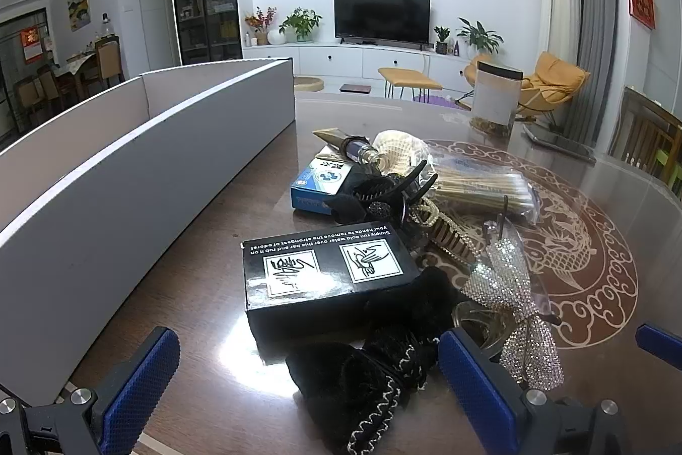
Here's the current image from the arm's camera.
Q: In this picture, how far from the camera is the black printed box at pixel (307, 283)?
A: 6.6 inches from the camera.
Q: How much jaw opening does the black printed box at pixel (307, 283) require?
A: Approximately 2.5 inches.
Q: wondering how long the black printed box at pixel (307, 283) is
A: 3.8 inches.
